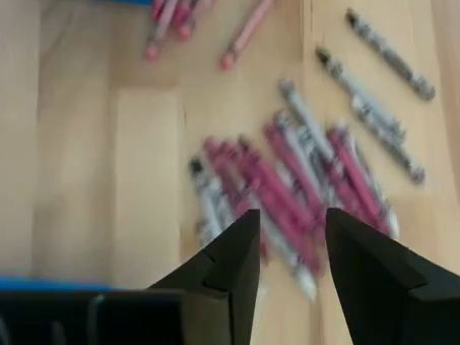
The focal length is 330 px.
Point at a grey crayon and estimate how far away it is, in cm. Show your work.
Pixel: (420, 84)
Endpoints: (347, 12), (433, 97)
Size in the image = sqrt((433 - 347)^2 + (97 - 12)^2) = 121 px
Physical size: about 9.3 cm
Depth = focal length * physical size / size in the image = 330 * 9.3 / 121 = 25.4 cm
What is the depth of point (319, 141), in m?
0.23
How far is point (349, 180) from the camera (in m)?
0.23
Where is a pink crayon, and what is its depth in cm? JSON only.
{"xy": [266, 3], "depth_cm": 24.6}
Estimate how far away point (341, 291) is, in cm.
9.1
